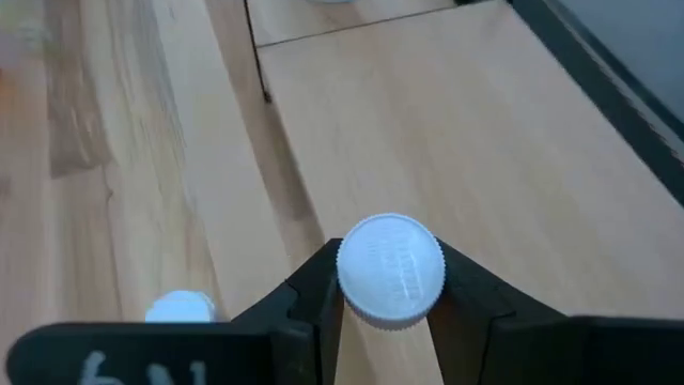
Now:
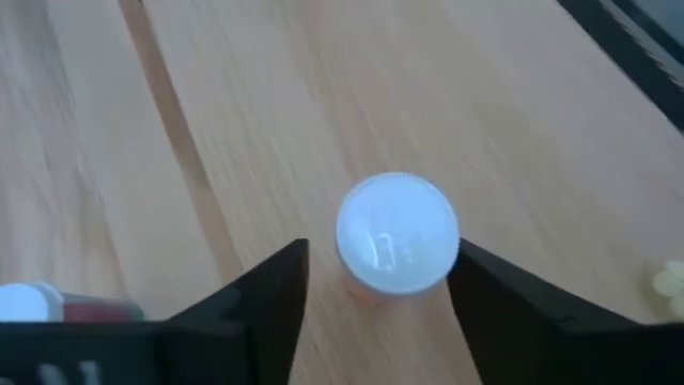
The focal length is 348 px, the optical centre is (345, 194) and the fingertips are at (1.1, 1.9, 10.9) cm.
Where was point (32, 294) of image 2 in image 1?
[195, 299]
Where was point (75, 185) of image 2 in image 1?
[181, 208]
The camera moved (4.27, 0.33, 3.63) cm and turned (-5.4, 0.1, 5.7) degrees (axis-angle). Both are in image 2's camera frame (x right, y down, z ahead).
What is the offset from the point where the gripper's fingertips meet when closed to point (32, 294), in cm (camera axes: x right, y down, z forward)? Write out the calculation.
In image 1: (195, 299)
Lens distortion: small
With the camera's turn undone = (195, 299) rotated by (5.4, -0.1, -5.7) degrees = (207, 278)
Parallax in x = 207 - 32 = 175 px
Pixels from centre = 207 - 345 = -138 px
Depth = (focal length * move right - pixels from centre * move ahead) / parallax = (348 * 4.27 - (-138) * 3.63) / 175 = (1485.96 - (-500.94)) / 175 = 1986.9 / 175 = 11.4 cm
Right of the camera = (x - centre x) * depth / focal length = (32 - 345) * 11.4 / 348 = -10.3 cm
Down from the camera = (y - centre y) * depth / focal length = (294 - 194) * 11.4 / 348 = 3.3 cm
From the fingertips = (right, down, depth) - fingertips = (-10.3, 3.3, 11.4) - (1.1, 1.9, 10.9) = (-11.4, 1.4, 0.5) cm
Is that point where the fingertips would close? no
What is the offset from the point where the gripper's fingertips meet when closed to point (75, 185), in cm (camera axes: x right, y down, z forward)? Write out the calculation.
In image 1: (181, 208)
Lens distortion: small
With the camera's turn undone = (181, 208) rotated by (5.4, -0.1, -5.7) degrees = (181, 191)
Parallax in x = 181 - 75 = 106 px
Pixels from centre = 181 - 345 = -164 px
Depth = (focal length * move right - pixels from centre * move ahead) / parallax = (348 * 4.27 - (-164) * 3.63) / 106 = (1485.96 - (-595.32)) / 106 = 2081.28 / 106 = 19.6 cm
Right of the camera ≈ -15.5 cm
Down from the camera ≈ -0.5 cm
From the fingertips = (right, down, depth) - fingertips = (-15.5, -0.5, 19.6) - (1.1, 1.9, 10.9) = (-16.6, -2.4, 8.7) cm
Is that point where the fingertips would close? no
